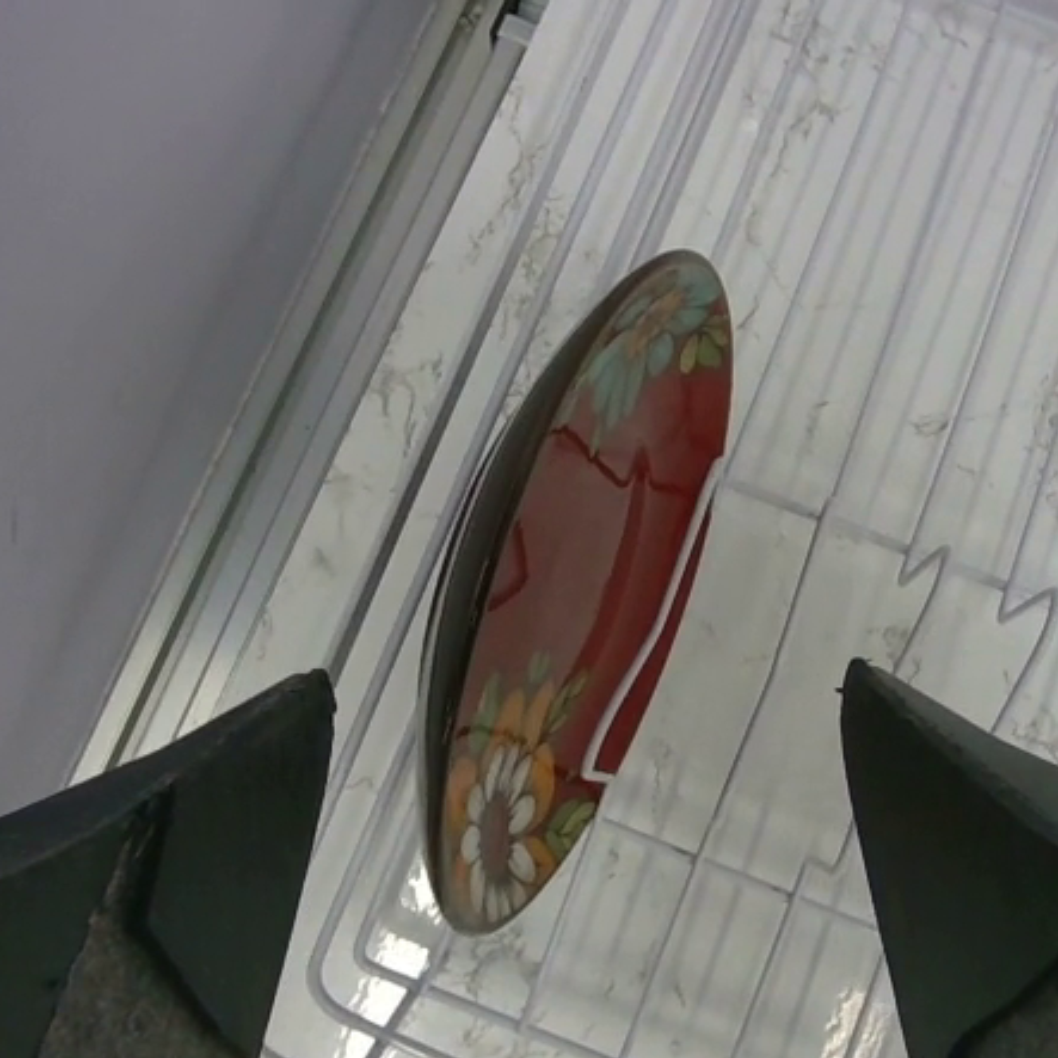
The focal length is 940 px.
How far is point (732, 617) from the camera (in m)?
0.303
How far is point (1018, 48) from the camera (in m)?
0.332
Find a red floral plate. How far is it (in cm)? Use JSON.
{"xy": [583, 519], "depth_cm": 21.3}
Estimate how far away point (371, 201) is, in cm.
34.6
